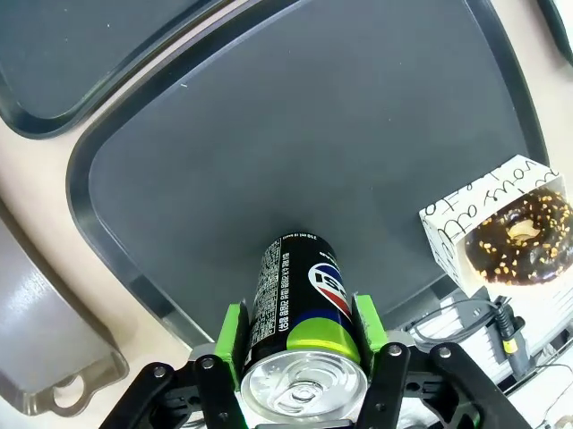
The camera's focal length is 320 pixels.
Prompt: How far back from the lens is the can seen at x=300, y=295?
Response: 5.5 inches

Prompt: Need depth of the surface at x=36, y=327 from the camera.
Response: 9.7 inches

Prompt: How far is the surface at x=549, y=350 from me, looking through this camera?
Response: 21.4 inches

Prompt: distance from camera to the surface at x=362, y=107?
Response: 7.9 inches

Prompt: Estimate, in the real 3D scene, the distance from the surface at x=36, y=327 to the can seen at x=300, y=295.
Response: 11.4 inches

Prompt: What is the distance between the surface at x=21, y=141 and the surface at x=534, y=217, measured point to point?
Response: 15.0 inches

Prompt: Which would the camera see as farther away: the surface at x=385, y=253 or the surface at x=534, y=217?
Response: The surface at x=385, y=253

